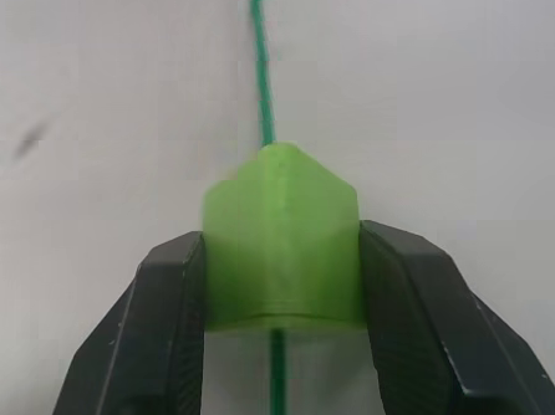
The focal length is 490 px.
The camera is separated from the light green block seen at (280, 242) by eight centimetres.
From the look of it, the point at (269, 124) is twelve centimetres from the camera.
The straight-line distance between the point at (269, 124) and the light green block seen at (280, 242) is five centimetres.
